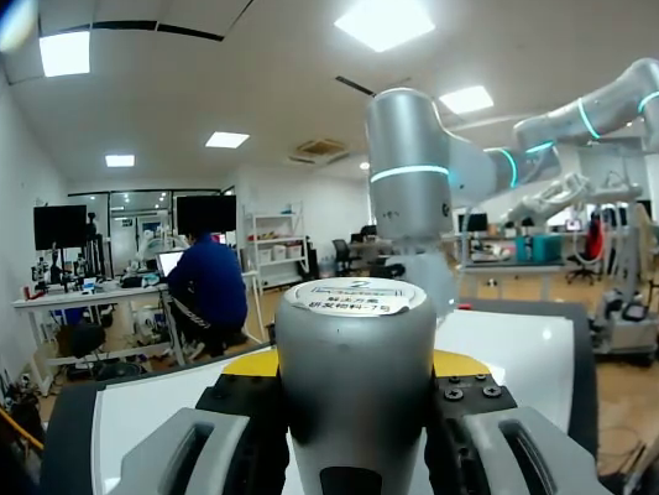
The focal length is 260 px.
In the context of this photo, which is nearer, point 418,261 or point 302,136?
point 418,261

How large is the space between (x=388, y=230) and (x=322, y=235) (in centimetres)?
562.9

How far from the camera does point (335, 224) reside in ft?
20.016

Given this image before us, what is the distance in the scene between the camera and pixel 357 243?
6137 millimetres

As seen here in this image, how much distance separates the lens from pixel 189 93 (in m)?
2.239

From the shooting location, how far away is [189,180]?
17.580ft

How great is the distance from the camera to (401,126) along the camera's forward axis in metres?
0.271

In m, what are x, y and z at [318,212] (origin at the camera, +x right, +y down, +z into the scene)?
(-0.255, -0.788, 5.858)

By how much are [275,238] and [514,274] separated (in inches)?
175.71

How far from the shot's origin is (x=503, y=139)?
11.958ft

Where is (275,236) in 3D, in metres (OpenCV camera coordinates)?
(-1.091, -0.204, 5.170)

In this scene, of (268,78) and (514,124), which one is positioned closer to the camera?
(268,78)

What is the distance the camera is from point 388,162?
28.2 centimetres

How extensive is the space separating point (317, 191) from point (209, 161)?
8.170 feet

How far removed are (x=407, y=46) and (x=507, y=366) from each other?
2508mm

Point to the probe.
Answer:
(355, 391)

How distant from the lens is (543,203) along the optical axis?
1.192 metres

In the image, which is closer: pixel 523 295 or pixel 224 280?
pixel 224 280
